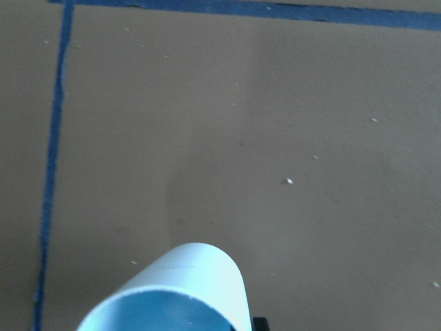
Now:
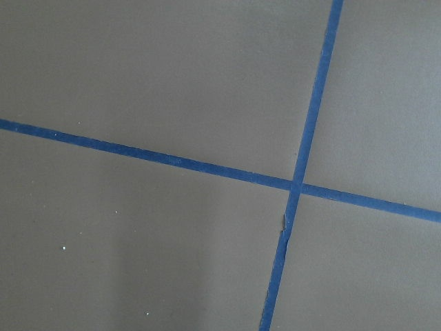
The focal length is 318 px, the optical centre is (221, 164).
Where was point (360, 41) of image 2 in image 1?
out of view
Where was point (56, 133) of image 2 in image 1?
[271, 9]
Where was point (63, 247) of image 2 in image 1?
[289, 181]
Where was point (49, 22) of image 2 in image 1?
out of view
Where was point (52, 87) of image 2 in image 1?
out of view
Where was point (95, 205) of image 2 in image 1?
[337, 113]
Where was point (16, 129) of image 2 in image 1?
[210, 11]
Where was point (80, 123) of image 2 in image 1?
out of view
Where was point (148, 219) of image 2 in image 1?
[430, 130]
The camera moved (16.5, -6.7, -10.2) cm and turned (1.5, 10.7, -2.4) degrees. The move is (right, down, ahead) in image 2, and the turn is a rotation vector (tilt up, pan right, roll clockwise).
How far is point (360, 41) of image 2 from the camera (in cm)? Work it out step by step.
In image 1: out of view, so can't triangulate
Estimated depth ≈ 30.7 cm
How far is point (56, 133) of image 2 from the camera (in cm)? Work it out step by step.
In image 1: (271, 9)
Lens distortion: small
Without the rotation = (271, 9) rotated by (-1.5, -10.7, 2.4) degrees = (217, 22)
Shift in x = 217 - 56 = 161 px
Pixels from centre = 217 - 221 = -4 px
Depth = (focal length · move right - pixels from centre · move ahead) / shift = (318 · 16.5 - (-4) · (-10.2)) / 161 = (5247 - 40.8) / 161 = 5206.2 / 161 = 32.3 cm
